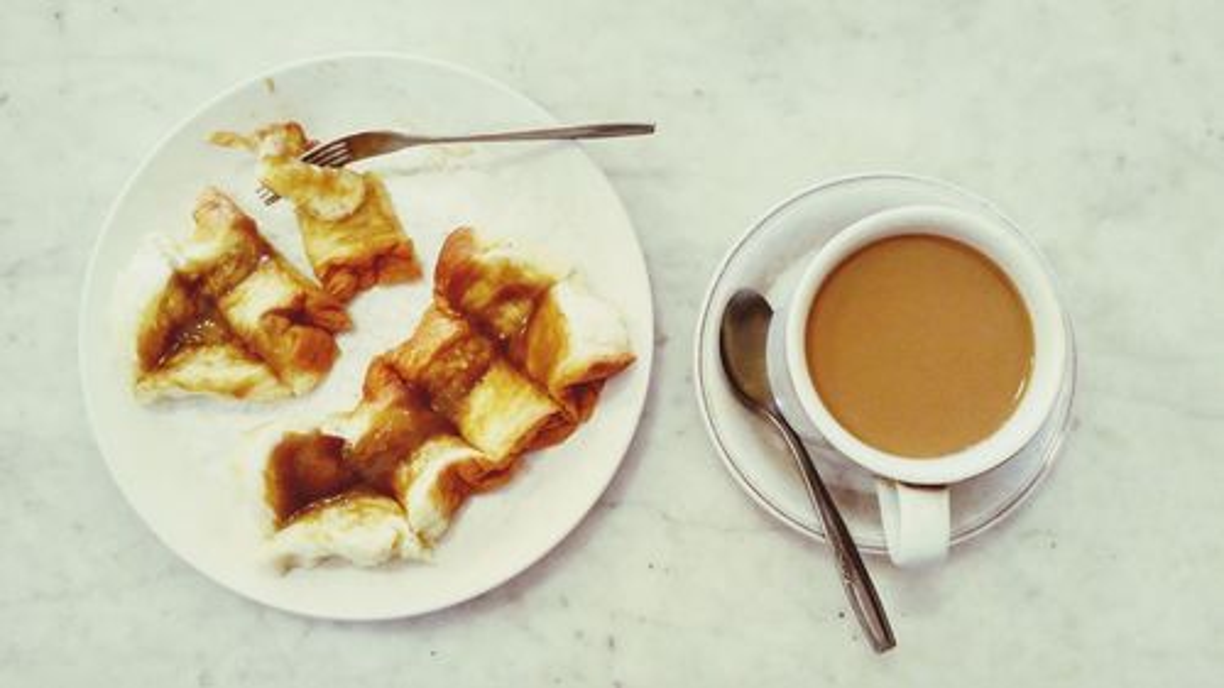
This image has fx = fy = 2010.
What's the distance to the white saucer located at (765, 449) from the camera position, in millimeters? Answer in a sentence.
From the lens, the white saucer located at (765, 449) is about 786 mm away.
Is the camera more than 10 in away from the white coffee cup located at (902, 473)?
Yes
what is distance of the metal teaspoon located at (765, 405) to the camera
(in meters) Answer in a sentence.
The z-distance from the camera to the metal teaspoon located at (765, 405) is 0.78 m.
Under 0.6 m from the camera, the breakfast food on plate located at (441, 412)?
No
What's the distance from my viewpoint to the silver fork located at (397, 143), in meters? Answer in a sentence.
The silver fork located at (397, 143) is at a depth of 0.80 m.
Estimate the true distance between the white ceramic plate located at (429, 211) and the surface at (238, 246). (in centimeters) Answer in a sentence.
The 3D distance between the white ceramic plate located at (429, 211) and the surface at (238, 246) comes to 8 cm.
